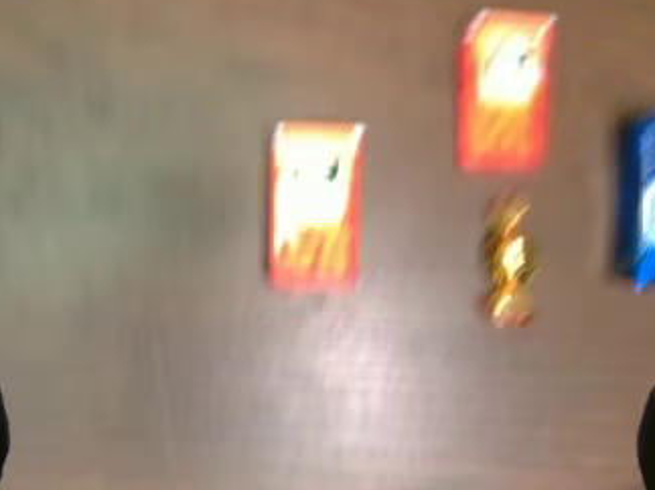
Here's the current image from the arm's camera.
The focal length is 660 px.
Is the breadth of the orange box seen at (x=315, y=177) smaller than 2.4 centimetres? no
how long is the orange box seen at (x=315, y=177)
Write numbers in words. seven centimetres
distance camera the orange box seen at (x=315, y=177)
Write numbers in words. twenty-nine centimetres
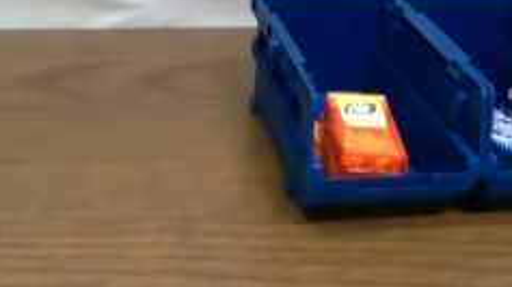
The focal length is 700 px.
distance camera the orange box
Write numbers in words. thirty-nine centimetres
